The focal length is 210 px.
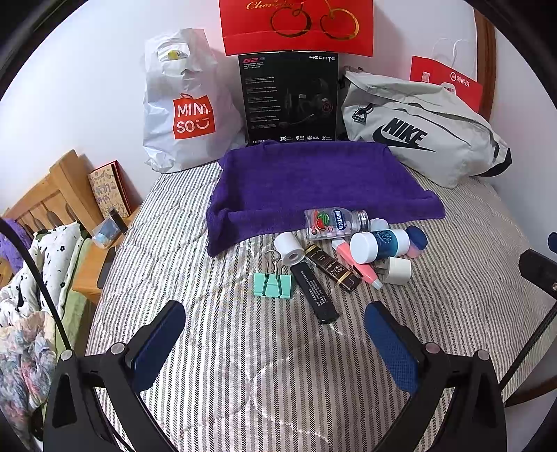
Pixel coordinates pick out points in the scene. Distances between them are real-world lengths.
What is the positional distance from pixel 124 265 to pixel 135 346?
0.279 metres

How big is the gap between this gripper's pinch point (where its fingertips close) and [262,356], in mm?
98

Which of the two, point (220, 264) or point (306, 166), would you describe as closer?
point (220, 264)

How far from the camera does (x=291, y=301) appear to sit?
228mm

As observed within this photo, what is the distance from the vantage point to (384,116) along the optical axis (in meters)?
0.359

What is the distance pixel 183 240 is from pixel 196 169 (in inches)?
8.52

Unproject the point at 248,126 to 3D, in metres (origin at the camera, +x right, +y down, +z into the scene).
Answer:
(-0.062, -0.263, 0.436)

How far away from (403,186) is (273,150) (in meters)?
0.260

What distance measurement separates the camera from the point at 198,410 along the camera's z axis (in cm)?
15.0

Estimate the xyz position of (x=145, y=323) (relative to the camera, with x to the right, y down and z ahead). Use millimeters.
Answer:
(-159, 101, 213)

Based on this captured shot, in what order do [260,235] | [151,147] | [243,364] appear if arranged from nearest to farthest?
[243,364], [260,235], [151,147]

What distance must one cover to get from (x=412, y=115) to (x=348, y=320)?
1.369 ft

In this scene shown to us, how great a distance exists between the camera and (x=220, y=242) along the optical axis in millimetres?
266

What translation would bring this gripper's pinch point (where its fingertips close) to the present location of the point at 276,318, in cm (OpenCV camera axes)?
(0.2, 4.6, 8.3)

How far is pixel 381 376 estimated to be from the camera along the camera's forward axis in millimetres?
159

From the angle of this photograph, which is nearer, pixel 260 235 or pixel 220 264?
pixel 220 264

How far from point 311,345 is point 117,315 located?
25.3 cm

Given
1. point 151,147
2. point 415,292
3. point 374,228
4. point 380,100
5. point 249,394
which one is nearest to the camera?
point 249,394

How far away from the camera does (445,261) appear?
23.4 centimetres

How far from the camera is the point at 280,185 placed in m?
0.358

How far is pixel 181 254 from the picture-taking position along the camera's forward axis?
28.4cm

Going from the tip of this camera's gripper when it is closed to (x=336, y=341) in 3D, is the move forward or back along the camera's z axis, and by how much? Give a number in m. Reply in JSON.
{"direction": "forward", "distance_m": 0.060}

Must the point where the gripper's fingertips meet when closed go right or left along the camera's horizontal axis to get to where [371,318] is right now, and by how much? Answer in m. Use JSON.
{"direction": "right", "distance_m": 0.050}

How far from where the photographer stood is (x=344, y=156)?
0.404 meters

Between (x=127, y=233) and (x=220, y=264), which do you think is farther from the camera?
(x=127, y=233)

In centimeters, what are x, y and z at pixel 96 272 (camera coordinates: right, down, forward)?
(-54.7, 9.7, 48.0)

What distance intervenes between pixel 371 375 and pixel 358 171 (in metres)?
0.347
